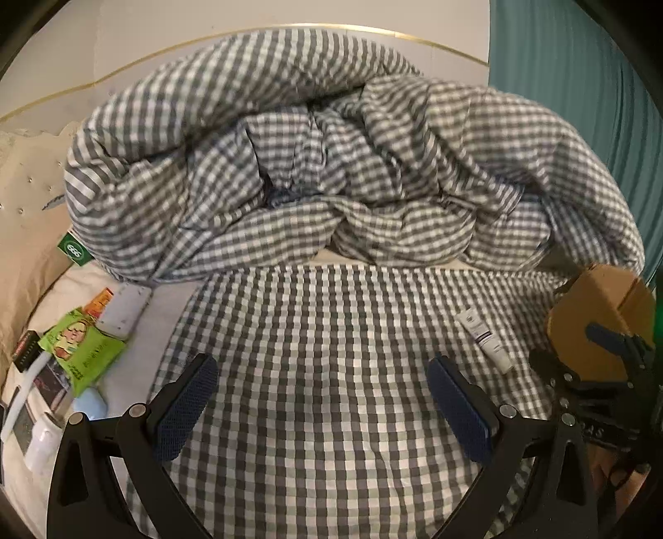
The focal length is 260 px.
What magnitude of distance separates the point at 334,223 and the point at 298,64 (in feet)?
0.773

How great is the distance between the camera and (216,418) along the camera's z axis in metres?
0.216

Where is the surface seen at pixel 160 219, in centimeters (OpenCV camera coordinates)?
(-20.8, -8.3, 27.7)

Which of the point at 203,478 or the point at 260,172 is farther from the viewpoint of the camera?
the point at 260,172

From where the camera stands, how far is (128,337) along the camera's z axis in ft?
0.912

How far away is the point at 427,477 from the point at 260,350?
23.2cm

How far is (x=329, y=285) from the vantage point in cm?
36.9

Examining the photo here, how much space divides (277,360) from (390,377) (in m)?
0.129

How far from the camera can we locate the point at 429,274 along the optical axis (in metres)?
0.381

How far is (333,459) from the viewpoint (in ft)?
0.641

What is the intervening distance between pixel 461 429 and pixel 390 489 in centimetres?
16.2

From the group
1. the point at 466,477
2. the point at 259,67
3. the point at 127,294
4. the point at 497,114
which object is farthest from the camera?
the point at 127,294

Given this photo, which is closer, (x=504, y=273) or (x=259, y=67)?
(x=259, y=67)

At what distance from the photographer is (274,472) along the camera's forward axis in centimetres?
18.4

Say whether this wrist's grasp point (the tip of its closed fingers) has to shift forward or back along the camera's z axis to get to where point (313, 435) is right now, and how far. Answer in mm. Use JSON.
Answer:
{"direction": "forward", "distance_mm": 84}

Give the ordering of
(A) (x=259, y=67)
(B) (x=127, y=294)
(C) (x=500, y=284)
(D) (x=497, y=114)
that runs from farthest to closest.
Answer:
(C) (x=500, y=284) > (B) (x=127, y=294) > (D) (x=497, y=114) > (A) (x=259, y=67)

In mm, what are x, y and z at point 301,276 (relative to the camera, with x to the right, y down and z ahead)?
(-30, -11, 374)

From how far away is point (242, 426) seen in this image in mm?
213

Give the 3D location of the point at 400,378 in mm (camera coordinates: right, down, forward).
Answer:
(87, 105, 263)

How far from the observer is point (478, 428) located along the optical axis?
63 millimetres

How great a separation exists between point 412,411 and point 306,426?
0.359 ft

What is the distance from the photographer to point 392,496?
0.535 feet

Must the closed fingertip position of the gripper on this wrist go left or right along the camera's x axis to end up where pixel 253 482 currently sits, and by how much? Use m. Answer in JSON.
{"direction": "left", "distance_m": 0.062}

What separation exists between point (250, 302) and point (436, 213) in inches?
12.57

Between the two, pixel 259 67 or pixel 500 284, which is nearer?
pixel 259 67

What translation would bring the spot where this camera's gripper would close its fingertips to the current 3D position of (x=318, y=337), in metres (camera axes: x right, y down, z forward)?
(-0.004, 0.030, 0.177)

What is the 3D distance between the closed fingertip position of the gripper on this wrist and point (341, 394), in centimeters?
14.3
